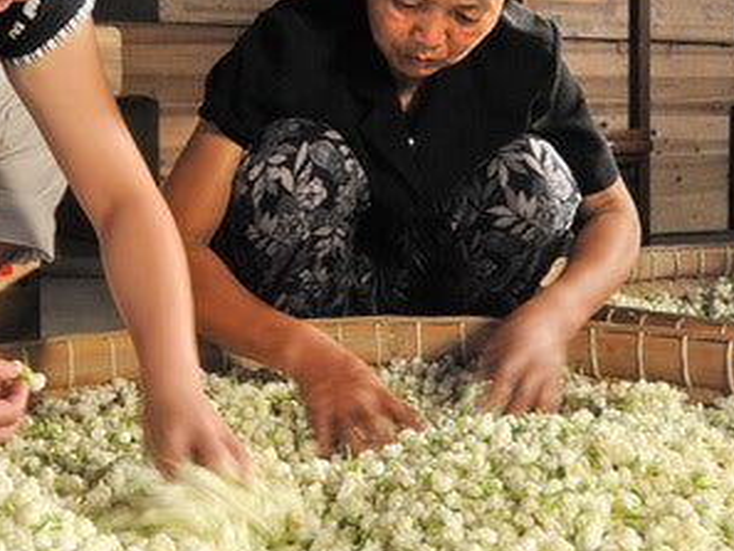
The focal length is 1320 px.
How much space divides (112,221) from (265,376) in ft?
1.37

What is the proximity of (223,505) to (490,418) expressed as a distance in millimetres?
351

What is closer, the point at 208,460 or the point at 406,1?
the point at 208,460

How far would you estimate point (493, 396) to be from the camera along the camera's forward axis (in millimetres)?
1574

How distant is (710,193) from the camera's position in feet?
14.0

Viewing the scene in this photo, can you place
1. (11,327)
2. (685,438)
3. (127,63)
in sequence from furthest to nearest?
1. (127,63)
2. (11,327)
3. (685,438)

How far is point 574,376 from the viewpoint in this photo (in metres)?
1.73

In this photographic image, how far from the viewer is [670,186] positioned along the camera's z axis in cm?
417

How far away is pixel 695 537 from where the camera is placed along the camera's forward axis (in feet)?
3.79

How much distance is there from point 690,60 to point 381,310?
2405mm

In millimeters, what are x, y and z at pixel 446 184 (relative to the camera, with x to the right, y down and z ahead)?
(107, -124, 1804)

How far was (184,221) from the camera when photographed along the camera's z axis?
172 centimetres

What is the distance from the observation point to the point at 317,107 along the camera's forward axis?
175 cm

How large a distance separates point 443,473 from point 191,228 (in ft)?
1.97

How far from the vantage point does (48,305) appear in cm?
318

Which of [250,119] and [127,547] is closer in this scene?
[127,547]

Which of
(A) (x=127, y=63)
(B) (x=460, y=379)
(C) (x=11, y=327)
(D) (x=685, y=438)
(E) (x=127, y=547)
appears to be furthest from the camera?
(A) (x=127, y=63)

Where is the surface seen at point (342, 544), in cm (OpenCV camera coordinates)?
(-2, 24, 120)

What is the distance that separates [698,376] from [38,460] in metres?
0.82

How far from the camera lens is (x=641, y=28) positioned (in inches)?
137

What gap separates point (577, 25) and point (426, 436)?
2497 mm

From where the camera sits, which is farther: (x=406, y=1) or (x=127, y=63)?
(x=127, y=63)

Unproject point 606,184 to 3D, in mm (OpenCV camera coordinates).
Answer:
(349, -133, 1944)
